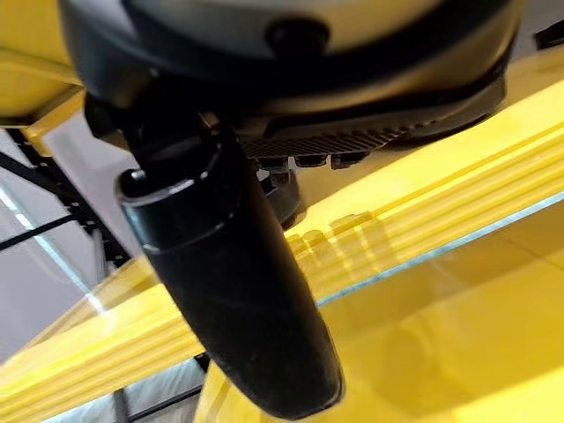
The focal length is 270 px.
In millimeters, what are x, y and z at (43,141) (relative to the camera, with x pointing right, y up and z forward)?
(-560, 185, 626)

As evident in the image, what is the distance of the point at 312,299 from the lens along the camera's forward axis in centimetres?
7.9

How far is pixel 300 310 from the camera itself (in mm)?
73

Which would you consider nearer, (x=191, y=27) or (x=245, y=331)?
(x=191, y=27)

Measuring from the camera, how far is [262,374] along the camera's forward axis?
0.244ft

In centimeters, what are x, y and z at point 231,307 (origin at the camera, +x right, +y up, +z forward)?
(-1.2, -2.2, 6.5)

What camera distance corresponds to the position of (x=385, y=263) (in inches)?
7.78

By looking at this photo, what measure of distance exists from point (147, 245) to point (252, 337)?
3.5 centimetres

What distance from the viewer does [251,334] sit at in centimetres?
6.9

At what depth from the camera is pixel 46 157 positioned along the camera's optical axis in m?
0.629

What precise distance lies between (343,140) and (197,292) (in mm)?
54

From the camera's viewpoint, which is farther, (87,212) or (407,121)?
(87,212)

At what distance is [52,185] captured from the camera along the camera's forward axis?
0.626 metres

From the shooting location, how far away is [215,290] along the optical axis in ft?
0.205

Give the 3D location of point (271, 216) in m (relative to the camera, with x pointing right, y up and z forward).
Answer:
(-0.002, 0.001, 0.069)

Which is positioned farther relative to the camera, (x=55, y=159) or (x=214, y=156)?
(x=55, y=159)

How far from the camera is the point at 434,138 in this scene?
26.0 centimetres

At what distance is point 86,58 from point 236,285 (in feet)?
0.176

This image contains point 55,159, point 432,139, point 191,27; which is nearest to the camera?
point 191,27

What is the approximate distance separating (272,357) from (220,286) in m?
0.027

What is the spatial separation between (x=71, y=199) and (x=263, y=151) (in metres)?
0.767

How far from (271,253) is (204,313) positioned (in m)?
0.022

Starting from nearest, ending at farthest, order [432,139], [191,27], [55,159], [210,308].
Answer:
[191,27] → [210,308] → [432,139] → [55,159]
